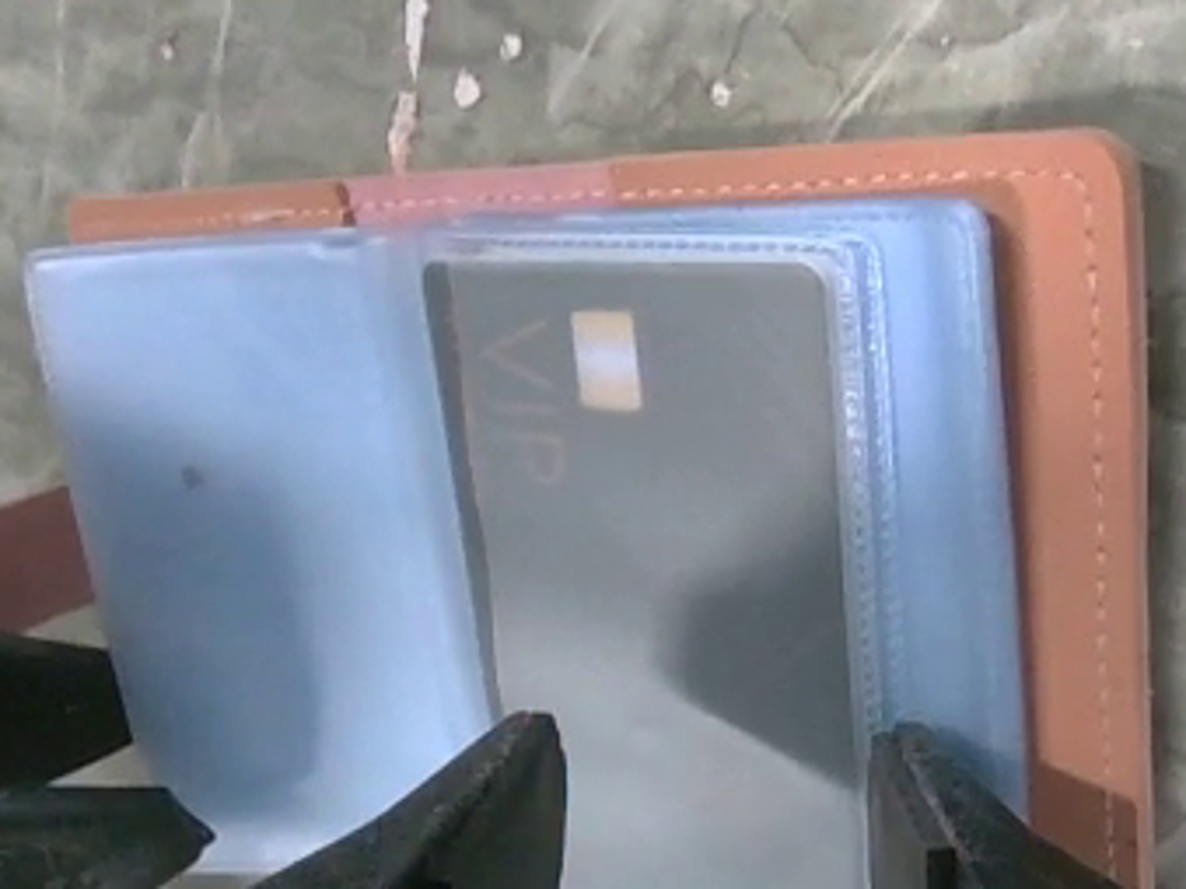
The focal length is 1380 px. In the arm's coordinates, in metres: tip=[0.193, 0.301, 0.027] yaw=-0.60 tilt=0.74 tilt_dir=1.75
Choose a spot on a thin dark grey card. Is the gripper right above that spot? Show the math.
Thin dark grey card: pixel (645, 407)
Going straight down, the gripper lands at: (778, 708)
Error right in the picture ≈ -0.016 m
Error up in the picture ≈ 0.033 m
Picture right, in the arm's axes = (cos(yaw), sin(yaw)) = (cos(-0.60), sin(-0.60)) = (0.825, -0.565)
Picture up, in the arm's axes = (-sin(yaw), cos(yaw)) = (0.565, 0.825)
Move = error right × picture right + error up × picture up = -0.016 × (0.825, -0.565) + 0.033 × (0.565, 0.825) = (0.005, 0.036) m
Target = tip + move = (0.193, 0.301) + (0.005, 0.036) = (0.198, 0.337) m
Length of the move = √(0.005² + 0.036²) = 0.036 m
Lined up (within 0.02 m)? 0.036 ≥ 0.02, so no
